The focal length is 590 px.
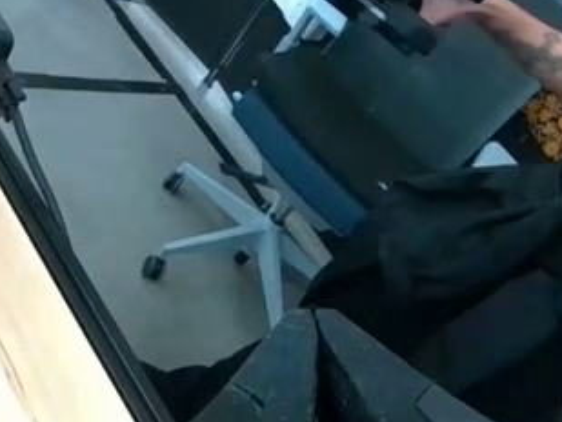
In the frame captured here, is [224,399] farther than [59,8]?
No

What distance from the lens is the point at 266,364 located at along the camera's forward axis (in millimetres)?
79

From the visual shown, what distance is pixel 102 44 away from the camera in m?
2.184

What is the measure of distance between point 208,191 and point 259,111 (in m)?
0.487

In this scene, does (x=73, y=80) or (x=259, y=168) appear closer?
(x=73, y=80)

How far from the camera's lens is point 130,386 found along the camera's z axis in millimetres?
319

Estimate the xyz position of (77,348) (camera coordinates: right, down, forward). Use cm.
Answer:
(-11.1, 7.5, 31.5)

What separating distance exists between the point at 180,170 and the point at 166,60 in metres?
0.793

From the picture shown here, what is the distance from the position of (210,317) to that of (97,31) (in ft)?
4.180

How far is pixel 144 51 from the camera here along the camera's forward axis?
234.7 cm

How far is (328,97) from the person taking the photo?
4.700 feet

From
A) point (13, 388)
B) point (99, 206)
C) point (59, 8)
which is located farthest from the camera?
point (59, 8)

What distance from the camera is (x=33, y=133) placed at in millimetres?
1624

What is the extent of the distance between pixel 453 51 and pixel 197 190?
914mm

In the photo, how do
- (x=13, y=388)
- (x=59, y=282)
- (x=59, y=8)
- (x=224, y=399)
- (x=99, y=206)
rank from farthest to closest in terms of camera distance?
(x=59, y=8), (x=99, y=206), (x=59, y=282), (x=13, y=388), (x=224, y=399)

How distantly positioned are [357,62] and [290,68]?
20.0 centimetres

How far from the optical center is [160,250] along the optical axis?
4.860ft

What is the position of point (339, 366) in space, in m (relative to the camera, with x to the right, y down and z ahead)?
(0.008, 0.022, 0.082)

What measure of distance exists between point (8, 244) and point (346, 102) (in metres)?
1.225

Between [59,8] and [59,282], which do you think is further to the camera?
[59,8]

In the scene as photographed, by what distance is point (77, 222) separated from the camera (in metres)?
1.501

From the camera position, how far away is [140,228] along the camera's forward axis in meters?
1.630

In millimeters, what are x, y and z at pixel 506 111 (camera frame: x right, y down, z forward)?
(498, -219, 1323)
